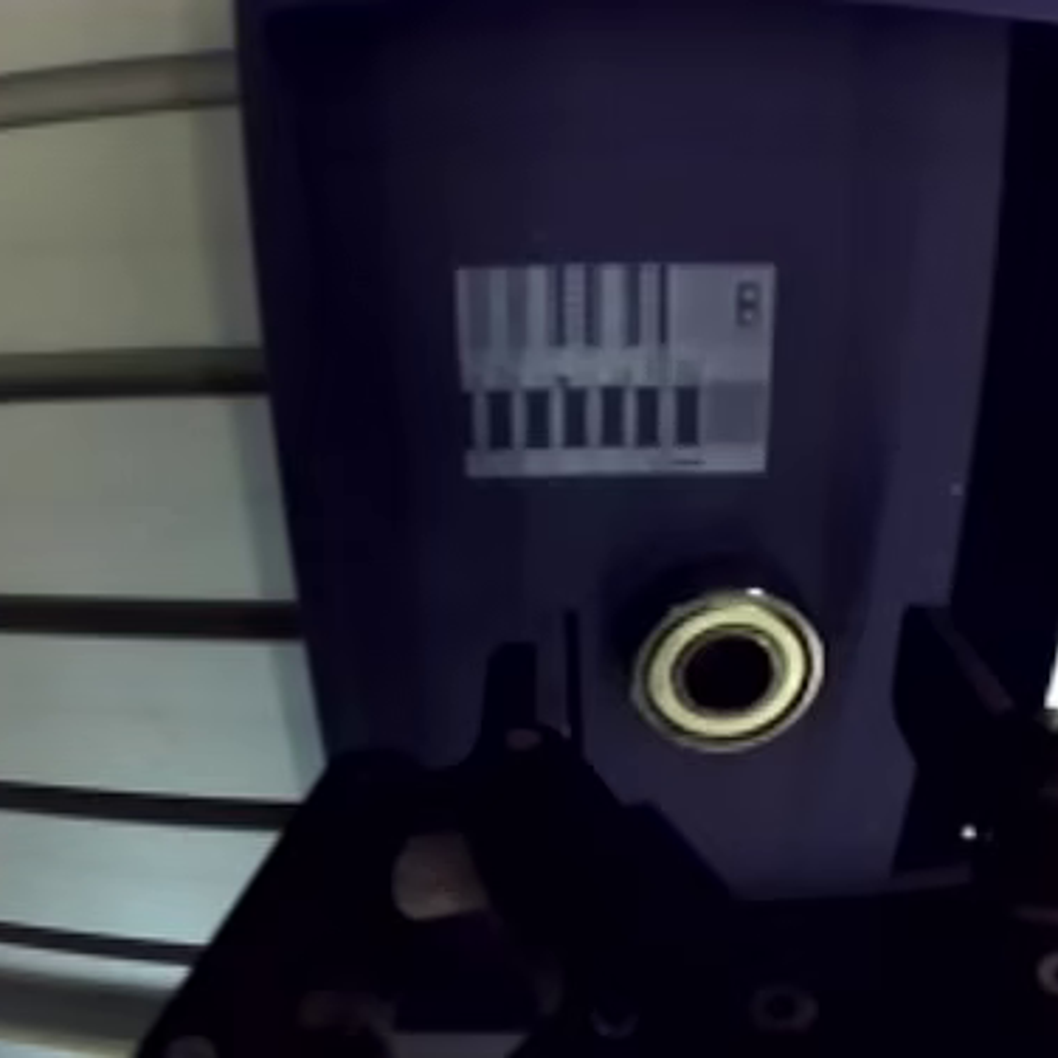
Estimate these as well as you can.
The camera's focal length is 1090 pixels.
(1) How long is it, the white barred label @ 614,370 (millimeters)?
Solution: 50 mm
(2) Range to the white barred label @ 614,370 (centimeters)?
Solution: 17.1 cm
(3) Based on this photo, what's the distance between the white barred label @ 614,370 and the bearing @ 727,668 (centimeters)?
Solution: 5.8 cm
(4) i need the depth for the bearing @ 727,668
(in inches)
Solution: 7.5 in
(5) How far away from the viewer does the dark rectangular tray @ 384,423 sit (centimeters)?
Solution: 17.4 cm
